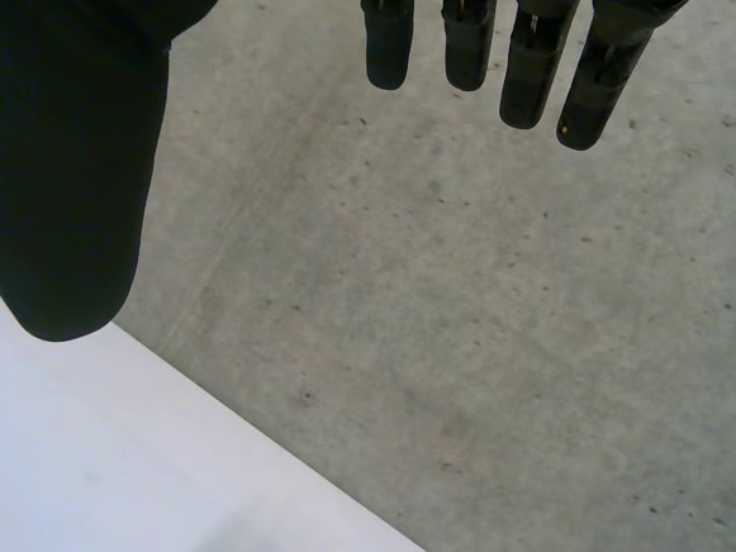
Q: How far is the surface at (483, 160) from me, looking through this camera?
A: The camera is 0.632 metres from the surface at (483, 160).
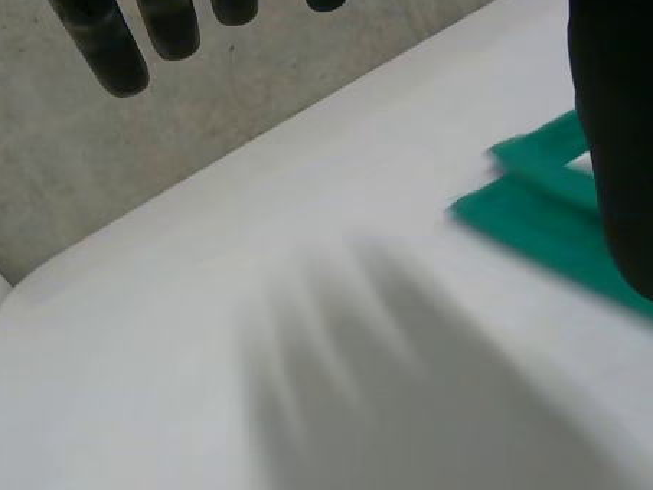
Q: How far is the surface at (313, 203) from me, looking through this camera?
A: The camera is 0.411 metres from the surface at (313, 203).
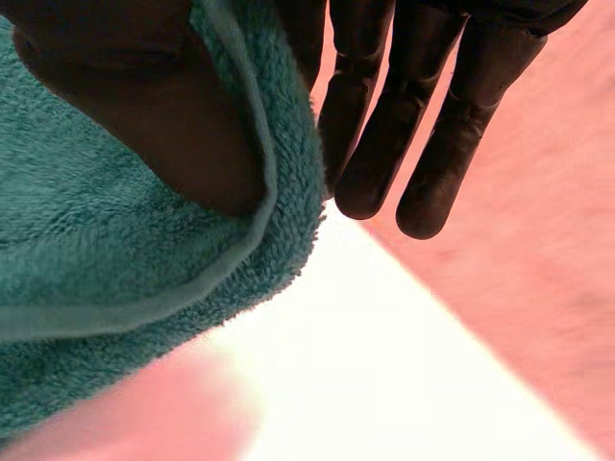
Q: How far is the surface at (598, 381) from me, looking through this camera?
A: The camera is 0.552 metres from the surface at (598, 381).
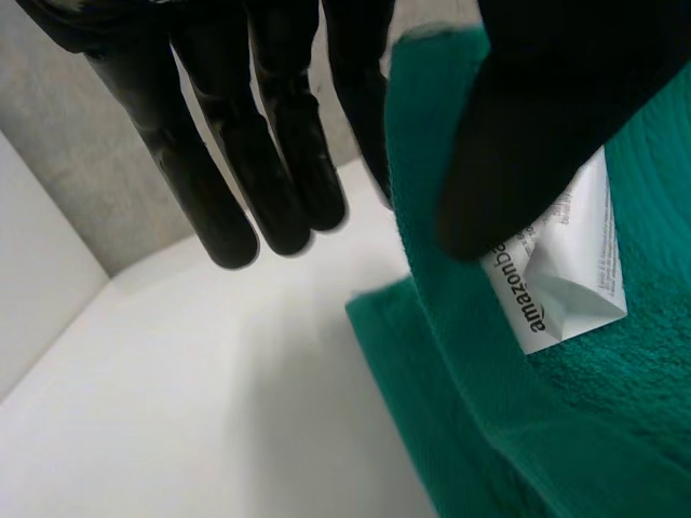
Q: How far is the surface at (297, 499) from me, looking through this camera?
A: The camera is 0.140 metres from the surface at (297, 499).
